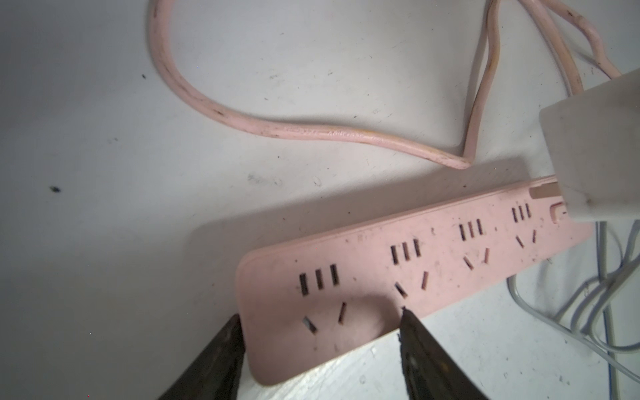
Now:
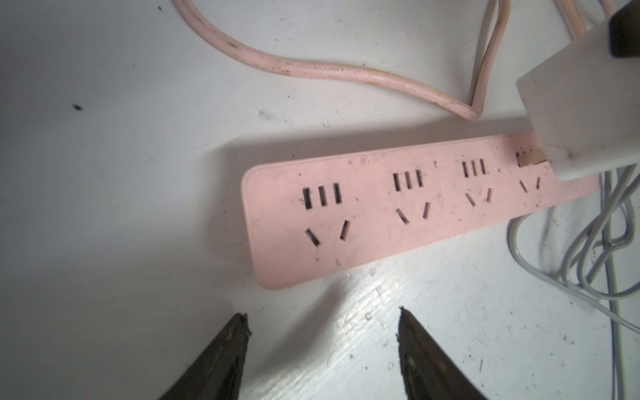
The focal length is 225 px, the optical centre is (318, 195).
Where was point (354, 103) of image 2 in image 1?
[345, 159]
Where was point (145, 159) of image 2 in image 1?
[127, 237]
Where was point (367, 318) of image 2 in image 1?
[361, 382]
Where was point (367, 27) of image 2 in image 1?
[358, 79]
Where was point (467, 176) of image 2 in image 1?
[464, 239]
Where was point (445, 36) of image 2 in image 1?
[437, 81]
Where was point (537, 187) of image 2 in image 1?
[533, 241]
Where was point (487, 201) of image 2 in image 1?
[485, 262]
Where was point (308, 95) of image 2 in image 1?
[299, 155]
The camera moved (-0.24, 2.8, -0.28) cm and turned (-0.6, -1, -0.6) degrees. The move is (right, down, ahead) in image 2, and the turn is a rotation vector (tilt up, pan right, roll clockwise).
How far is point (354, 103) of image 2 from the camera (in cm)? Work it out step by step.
Same point in image 1: (345, 159)
Lens distortion: small
With the camera's turn undone = (345, 159) rotated by (0.6, 1, 0.6) degrees = (349, 157)
Shift in y = 157 - 103 = 54 px
Pixels from centre = 157 - 195 = -38 px
Depth = (focal length * move down - pixels from centre * move ahead) / shift = (225 * 2.8 - (-38) * (-0.28)) / 54 = (630 - 10.64) / 54 = 619.36 / 54 = 11.5 cm
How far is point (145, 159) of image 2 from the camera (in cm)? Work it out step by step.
Same point in image 1: (127, 237)
Lens distortion: small
With the camera's turn undone = (127, 237) rotated by (0.6, 1, 0.6) degrees = (134, 232)
Shift in y = 232 - 159 = 73 px
Pixels from centre = 232 - 195 = 37 px
Depth = (focal length * move down - pixels from centre * move ahead) / shift = (225 * 2.8 - 37 * (-0.28)) / 73 = (630 - (-10.36)) / 73 = 640.36 / 73 = 8.8 cm
